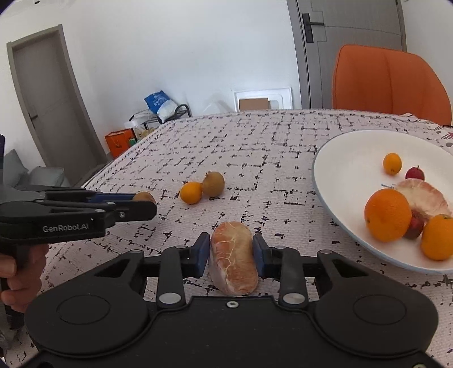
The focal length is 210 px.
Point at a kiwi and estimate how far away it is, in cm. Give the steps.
Pixel: (213, 184)
Opposite edges: (213, 171), (213, 196)
Span in pixels = 196 - 171 = 25 px
Real span: about 2.7 cm
Depth = focal length * real span / span in pixels = 210 * 2.7 / 25 = 22.7 cm
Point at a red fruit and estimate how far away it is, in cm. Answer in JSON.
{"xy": [414, 173], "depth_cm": 16.3}
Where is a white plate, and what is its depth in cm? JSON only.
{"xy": [348, 171], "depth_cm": 20.6}
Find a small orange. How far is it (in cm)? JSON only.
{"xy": [387, 209], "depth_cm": 12.4}
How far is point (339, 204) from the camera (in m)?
0.167
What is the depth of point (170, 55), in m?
1.573
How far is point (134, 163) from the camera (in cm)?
36.6
